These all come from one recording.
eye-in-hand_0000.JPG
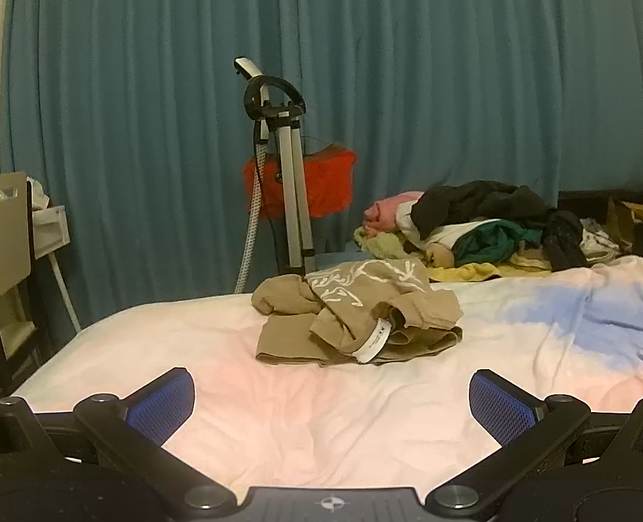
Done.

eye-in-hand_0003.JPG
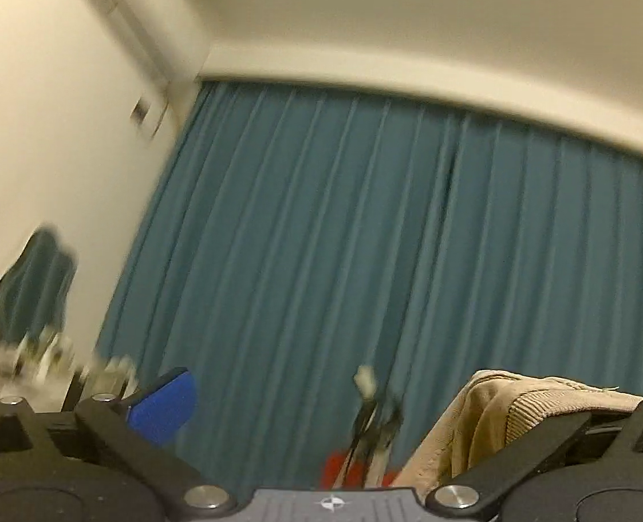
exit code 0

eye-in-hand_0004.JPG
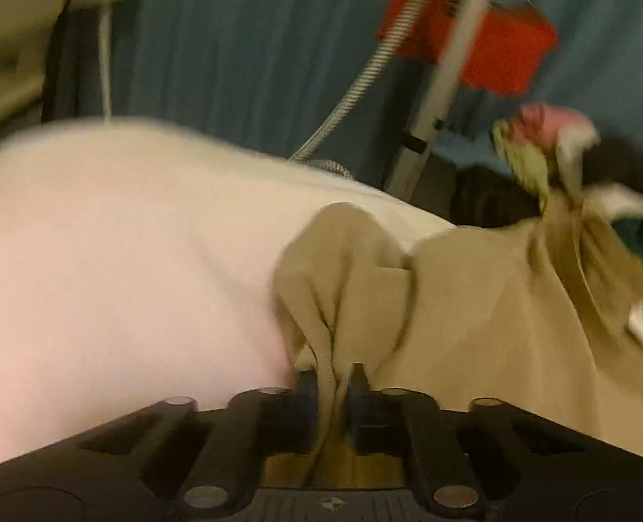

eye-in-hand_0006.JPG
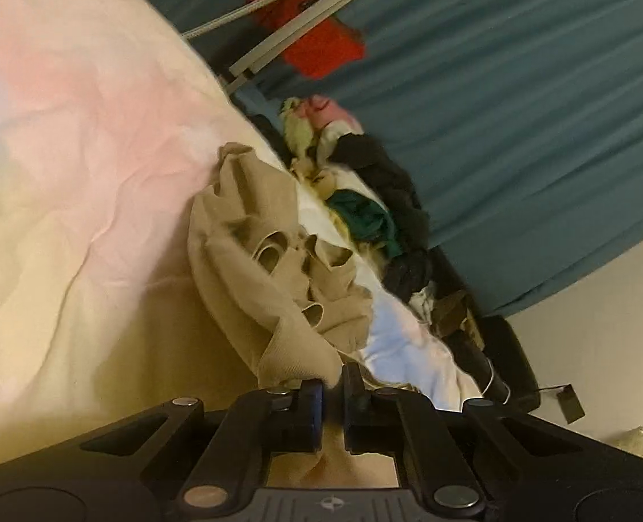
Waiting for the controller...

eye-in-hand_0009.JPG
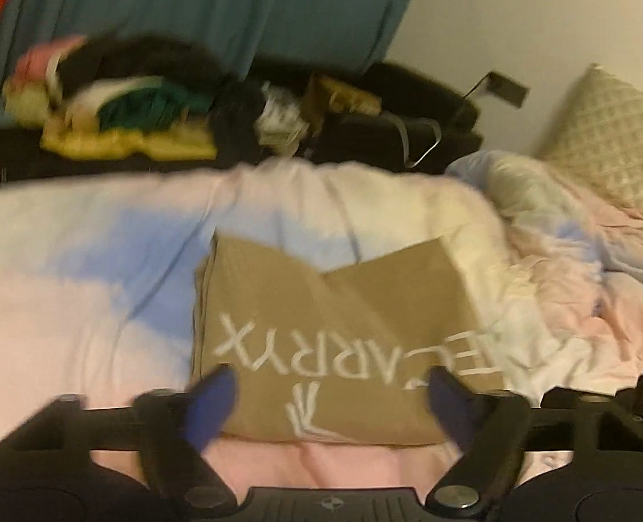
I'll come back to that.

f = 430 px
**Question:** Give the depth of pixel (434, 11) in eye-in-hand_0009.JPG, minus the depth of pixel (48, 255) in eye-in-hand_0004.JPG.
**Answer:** 4.7 ft.

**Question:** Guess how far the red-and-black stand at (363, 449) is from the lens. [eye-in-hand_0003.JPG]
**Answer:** 3.8 ft.

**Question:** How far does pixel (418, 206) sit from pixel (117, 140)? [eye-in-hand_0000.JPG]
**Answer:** 3.9 ft.

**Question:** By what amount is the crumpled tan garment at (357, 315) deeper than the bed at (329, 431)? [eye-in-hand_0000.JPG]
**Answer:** 0.4 ft.

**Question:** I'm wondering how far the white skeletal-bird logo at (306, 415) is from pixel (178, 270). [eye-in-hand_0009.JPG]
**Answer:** 0.7 ft.

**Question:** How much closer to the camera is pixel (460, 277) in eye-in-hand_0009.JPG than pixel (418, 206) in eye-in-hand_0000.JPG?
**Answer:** 2.9 ft.

